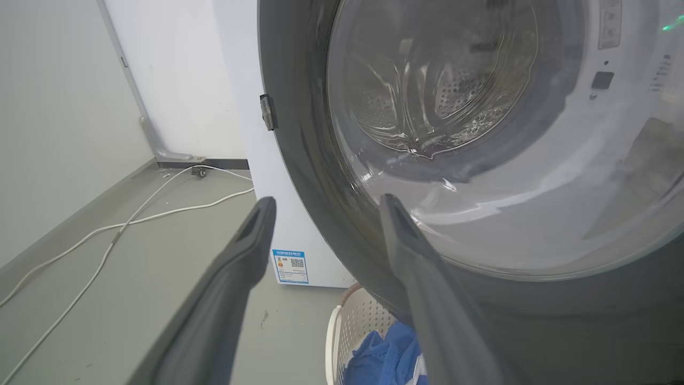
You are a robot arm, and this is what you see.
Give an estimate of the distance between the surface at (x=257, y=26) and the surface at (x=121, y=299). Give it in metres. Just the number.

0.721

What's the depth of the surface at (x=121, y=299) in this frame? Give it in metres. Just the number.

0.626

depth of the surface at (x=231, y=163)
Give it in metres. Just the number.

1.137

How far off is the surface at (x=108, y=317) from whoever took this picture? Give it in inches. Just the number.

23.0

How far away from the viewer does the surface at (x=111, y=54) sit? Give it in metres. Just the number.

0.880

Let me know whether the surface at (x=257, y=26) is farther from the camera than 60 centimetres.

No.

